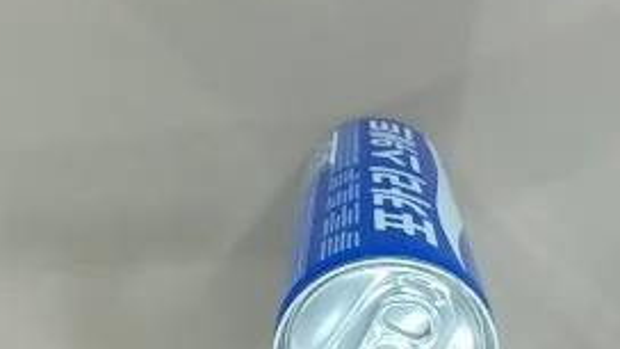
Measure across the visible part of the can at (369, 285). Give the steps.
Real span ≈ 4.3 cm
Edges: (290, 285), (482, 285)
Span in the image = 482 − 290 = 192 px
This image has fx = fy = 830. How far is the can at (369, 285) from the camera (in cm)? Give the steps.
Depth = focal length × real span / span in the image = 830 × 4.3 / 192 = 18.6 cm
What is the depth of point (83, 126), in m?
0.30
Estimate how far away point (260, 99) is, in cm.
29.4
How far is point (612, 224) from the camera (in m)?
0.31
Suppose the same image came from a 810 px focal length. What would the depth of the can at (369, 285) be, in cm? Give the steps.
Depth = focal length × real span / span in the image = 810 × 4.3 / 192 = 18.1 cm
